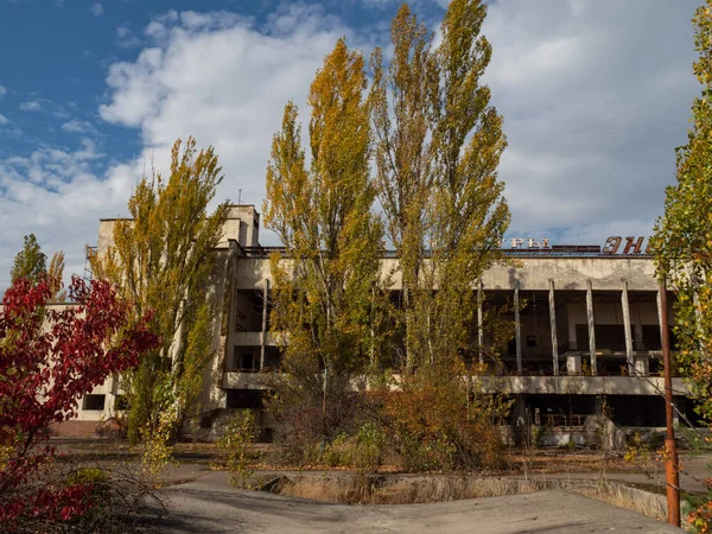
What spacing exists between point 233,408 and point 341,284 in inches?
538

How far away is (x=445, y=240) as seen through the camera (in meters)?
20.6

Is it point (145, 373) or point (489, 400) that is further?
point (145, 373)

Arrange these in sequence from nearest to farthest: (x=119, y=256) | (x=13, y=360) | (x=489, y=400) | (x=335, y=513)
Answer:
1. (x=13, y=360)
2. (x=335, y=513)
3. (x=489, y=400)
4. (x=119, y=256)

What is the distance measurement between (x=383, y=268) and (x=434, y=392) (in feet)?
60.2

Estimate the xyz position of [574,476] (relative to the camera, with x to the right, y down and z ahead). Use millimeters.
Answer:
(5566, 5324, 14367)

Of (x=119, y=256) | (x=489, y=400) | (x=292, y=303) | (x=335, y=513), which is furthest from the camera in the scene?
(x=119, y=256)

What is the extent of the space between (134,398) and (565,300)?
2660cm

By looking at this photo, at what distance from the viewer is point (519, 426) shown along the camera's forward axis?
2630 cm

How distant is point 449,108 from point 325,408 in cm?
1261

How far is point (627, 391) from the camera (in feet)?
96.6

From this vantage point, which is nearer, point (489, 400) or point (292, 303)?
point (489, 400)

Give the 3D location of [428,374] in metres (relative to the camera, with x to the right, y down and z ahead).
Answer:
(1.98, 2.92, 15.37)

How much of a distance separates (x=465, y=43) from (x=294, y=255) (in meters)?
11.1

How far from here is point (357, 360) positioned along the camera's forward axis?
21.4 meters

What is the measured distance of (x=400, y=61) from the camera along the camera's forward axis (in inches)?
916

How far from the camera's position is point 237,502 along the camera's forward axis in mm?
10070

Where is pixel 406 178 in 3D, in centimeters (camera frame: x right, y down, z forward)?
(198, -347, 2219)

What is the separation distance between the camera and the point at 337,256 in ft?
71.2

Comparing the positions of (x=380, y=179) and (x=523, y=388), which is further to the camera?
(x=523, y=388)

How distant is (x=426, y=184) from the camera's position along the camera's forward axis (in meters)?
22.0

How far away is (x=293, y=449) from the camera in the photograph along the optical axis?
1747 centimetres

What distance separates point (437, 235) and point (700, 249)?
13.1 meters
